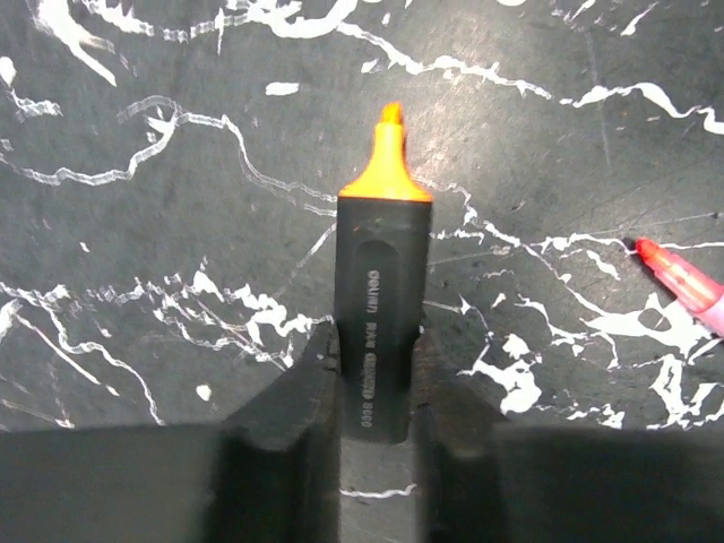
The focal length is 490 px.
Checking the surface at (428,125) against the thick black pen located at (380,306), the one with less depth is the thick black pen located at (380,306).
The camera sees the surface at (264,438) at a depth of 6.7 cm.
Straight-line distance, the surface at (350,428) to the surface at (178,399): 6.9 cm.
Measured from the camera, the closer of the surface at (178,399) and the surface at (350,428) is the surface at (350,428).
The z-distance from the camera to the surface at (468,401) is 8.7 cm.
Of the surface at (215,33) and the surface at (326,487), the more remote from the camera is the surface at (215,33).
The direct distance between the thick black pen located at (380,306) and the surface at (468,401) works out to 4.5 cm.
